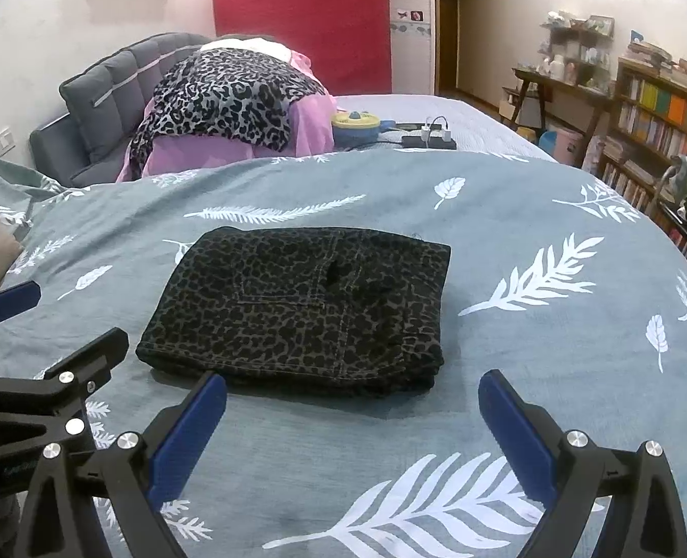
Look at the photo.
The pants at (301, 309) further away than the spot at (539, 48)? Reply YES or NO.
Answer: NO
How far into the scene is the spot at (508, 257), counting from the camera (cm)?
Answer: 38.5 cm
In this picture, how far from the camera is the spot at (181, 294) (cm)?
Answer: 29.6 cm
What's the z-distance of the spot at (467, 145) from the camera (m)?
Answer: 1.234 m
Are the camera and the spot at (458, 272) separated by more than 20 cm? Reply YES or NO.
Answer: YES
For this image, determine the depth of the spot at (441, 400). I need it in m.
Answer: 0.248 m
